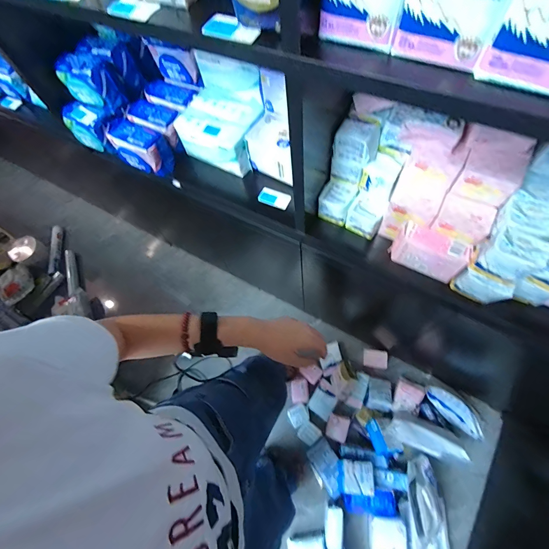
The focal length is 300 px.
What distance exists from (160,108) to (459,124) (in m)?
0.752

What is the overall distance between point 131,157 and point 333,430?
3.754 ft

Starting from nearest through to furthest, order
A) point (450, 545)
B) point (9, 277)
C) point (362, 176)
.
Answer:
point (362, 176) < point (450, 545) < point (9, 277)

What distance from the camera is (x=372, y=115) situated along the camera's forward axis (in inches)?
23.49

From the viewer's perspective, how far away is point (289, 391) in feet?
3.909

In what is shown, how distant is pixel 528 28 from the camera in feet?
0.865

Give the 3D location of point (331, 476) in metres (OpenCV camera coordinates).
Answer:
(0.197, 0.703, 1.027)

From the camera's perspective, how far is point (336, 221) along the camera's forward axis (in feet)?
2.399

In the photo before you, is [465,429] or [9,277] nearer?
[465,429]

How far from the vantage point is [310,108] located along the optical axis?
589 mm

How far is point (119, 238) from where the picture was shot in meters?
1.721

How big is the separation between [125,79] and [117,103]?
78mm

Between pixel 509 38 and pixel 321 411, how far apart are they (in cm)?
115.7

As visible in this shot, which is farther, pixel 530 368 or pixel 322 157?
pixel 530 368

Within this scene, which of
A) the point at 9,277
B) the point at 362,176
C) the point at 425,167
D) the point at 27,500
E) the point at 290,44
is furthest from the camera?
the point at 9,277

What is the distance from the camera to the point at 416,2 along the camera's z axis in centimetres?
29.5

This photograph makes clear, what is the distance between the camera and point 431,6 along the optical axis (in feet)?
0.953

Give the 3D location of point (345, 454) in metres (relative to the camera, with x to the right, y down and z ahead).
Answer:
(0.253, 0.642, 1.054)

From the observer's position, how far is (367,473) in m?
0.964

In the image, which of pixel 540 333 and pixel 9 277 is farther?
pixel 9 277

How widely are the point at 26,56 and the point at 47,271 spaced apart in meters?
1.028

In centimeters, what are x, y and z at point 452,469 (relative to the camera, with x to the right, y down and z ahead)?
(64.9, 71.2, 107.7)

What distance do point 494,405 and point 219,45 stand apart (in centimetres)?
144.6
